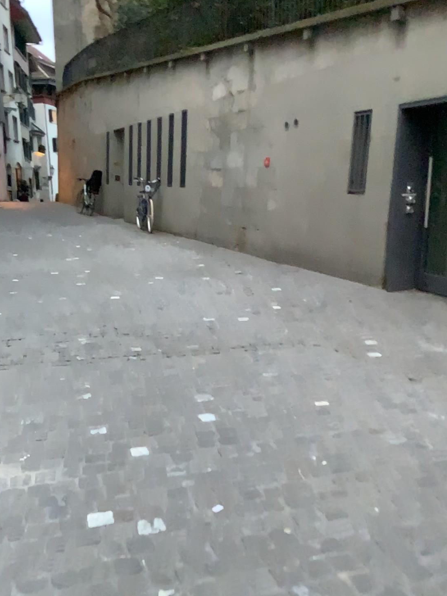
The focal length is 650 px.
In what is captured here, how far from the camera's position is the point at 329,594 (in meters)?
1.99

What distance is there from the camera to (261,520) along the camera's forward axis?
245 cm

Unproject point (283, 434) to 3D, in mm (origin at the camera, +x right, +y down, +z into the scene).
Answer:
(303, 695, 3273)

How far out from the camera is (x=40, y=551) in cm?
226

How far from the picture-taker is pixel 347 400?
375cm

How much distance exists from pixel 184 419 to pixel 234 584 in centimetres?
148

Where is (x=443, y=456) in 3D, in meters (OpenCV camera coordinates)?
(1.02, 0.74, 3.00)

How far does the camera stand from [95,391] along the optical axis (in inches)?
155

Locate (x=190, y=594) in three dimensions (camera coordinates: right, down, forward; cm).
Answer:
(-10, 93, 201)

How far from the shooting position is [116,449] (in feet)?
10.2

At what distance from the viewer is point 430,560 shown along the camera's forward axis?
2.16 metres

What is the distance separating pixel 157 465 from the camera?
2944mm

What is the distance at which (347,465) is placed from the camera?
9.57 ft
